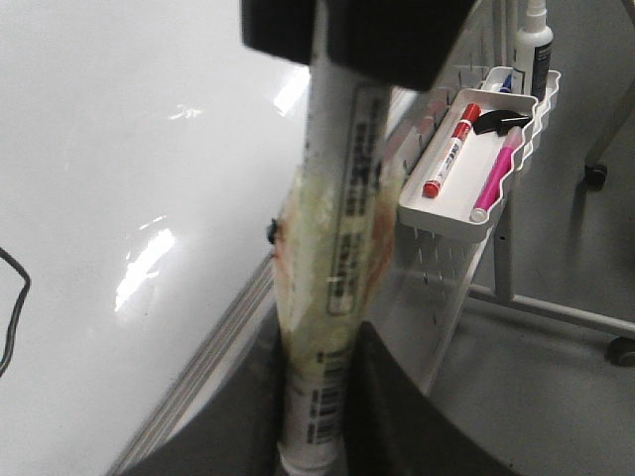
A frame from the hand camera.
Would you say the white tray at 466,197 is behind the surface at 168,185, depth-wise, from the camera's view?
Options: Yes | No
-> Yes
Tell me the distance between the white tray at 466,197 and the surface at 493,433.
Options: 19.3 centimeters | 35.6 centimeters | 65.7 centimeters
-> 65.7 centimeters
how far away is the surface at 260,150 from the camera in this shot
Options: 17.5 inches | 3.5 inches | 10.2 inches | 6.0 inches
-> 10.2 inches
